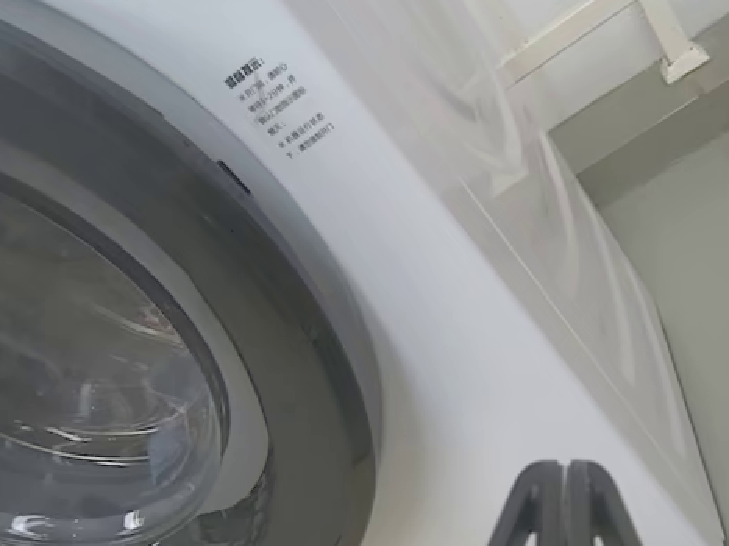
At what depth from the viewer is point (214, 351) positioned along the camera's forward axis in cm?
43.1

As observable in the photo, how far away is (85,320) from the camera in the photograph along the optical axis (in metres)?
0.543

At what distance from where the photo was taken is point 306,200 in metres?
0.412

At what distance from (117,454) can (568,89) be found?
2.910ft

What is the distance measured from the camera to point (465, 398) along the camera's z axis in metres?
0.462

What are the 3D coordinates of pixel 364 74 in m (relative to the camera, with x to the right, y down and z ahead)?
(0.001, -0.099, 0.405)

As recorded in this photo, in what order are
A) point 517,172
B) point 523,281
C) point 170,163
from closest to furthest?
point 170,163 < point 523,281 < point 517,172

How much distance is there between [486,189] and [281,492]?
0.221 metres

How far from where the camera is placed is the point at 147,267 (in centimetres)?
40.7

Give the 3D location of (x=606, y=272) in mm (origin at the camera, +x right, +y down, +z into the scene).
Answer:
(217, -1, 672)

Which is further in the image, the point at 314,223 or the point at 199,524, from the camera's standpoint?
the point at 199,524

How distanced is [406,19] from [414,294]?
0.198m

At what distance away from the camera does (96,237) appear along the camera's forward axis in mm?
408

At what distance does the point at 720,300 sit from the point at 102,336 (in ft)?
1.997

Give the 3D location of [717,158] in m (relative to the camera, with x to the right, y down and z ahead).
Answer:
(0.488, -0.165, 1.014)

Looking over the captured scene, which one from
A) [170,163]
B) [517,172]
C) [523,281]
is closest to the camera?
[170,163]

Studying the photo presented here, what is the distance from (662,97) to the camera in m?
1.092

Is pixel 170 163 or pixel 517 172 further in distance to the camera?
pixel 517 172

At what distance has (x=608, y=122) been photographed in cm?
114.7

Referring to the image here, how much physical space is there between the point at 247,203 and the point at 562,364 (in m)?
0.200

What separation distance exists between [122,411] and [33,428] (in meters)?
0.065

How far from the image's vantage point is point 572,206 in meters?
0.692
